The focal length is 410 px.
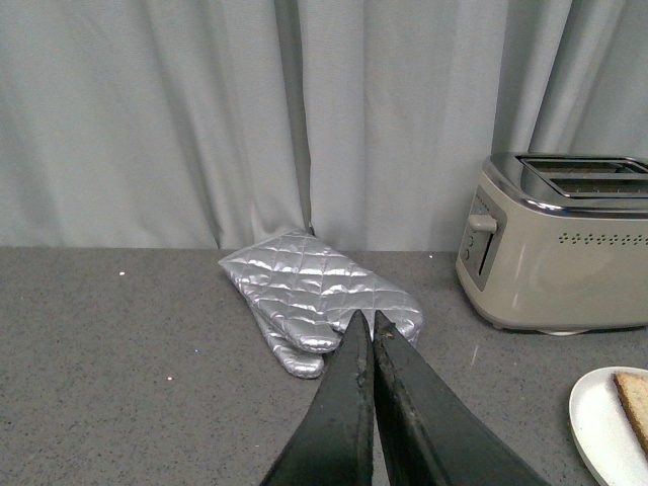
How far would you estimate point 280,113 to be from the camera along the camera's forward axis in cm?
53.5

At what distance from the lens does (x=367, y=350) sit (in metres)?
0.082

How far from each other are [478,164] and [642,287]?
247mm

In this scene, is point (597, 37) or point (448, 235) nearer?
point (597, 37)

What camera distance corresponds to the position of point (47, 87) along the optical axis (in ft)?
1.703

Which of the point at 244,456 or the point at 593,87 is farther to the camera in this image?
the point at 593,87

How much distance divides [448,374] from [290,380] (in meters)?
0.178

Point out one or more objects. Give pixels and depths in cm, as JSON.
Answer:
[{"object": "toaster", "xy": [557, 243], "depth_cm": 42.6}]

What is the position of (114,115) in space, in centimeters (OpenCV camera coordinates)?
(-28.1, -17.9, 54.0)

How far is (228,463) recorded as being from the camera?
0.360 m

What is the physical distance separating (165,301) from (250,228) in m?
0.181

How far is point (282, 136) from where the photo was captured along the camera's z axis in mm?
553

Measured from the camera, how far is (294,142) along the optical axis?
0.578 meters

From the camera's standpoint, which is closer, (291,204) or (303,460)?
(303,460)

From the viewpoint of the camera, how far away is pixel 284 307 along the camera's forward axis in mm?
486

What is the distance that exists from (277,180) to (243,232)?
12.1cm

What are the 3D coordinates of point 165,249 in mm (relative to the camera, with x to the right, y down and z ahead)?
(-258, 1, 659)

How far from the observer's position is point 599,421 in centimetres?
40.2
